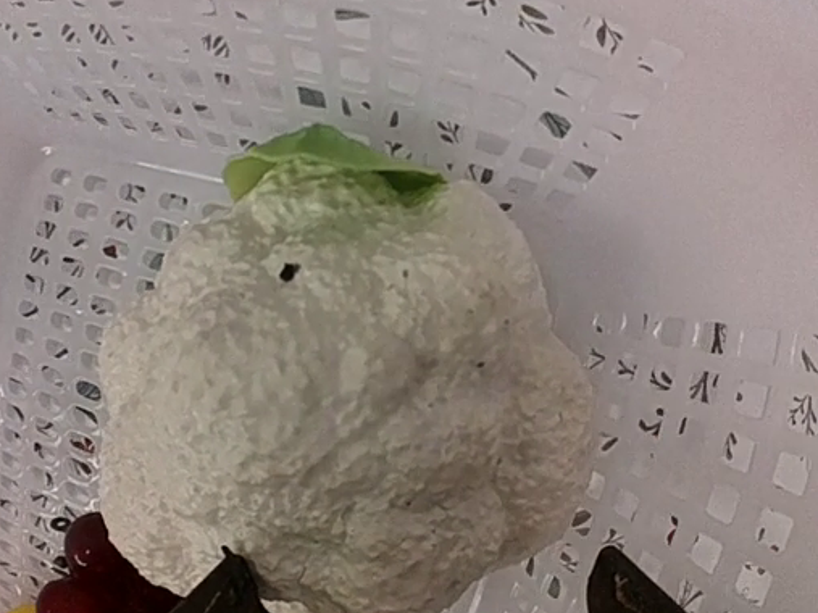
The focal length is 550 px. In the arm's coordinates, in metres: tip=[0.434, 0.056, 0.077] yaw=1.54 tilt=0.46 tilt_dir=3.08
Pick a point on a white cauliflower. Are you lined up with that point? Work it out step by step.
White cauliflower: pixel (349, 399)
Where the gripper would land: (420, 572)
Error right in the picture ~ -0.012 m
Error up in the picture ~ 0.035 m
Picture right, in the arm's axes = (cos(yaw), sin(yaw)) = (cos(1.54), sin(1.54)) = (0.031, 1.000)
Picture up, in the arm's axes = (-sin(yaw), cos(yaw)) = (-1.000, 0.031)
Move = error right * picture right + error up * picture up = -0.012 * (0.031, 1.000) + 0.035 * (-1.000, 0.031) = (-0.035, -0.011) m
Target = tip + move = (0.434, 0.056) + (-0.035, -0.011) = (0.399, 0.045) m
Distance to move = sqrt((-0.035)**2 + (-0.011)**2) = 0.037 m
Lined up (within 0.02 m)? 0.037 >= 0.02, so no
